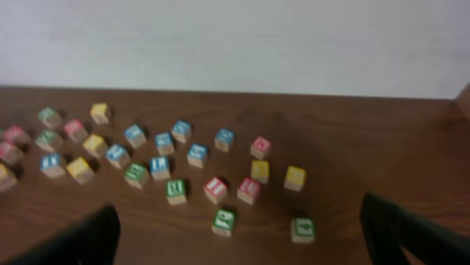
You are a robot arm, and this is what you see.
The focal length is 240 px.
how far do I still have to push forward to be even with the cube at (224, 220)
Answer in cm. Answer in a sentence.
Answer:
Along the gripper's pointing direction, the cube at (224, 220) lies ahead of the fingertips by 21.7 cm.
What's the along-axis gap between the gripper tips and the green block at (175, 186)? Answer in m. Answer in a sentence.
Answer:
The along-axis distance from the fingertips to the green block at (175, 186) works out to 0.269 m.
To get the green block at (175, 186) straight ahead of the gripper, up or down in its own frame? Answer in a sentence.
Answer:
In the tool frame, pointing straight at the green block at (175, 186) requires the gripper to move down.
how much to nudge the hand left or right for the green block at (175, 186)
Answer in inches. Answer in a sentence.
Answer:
Measured left/right from the fingertips, the green block at (175, 186) sits 4.1 in left.
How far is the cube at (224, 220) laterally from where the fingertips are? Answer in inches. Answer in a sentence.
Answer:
The side offset from the fingertips to the cube at (224, 220) works out to 0.6 in left.
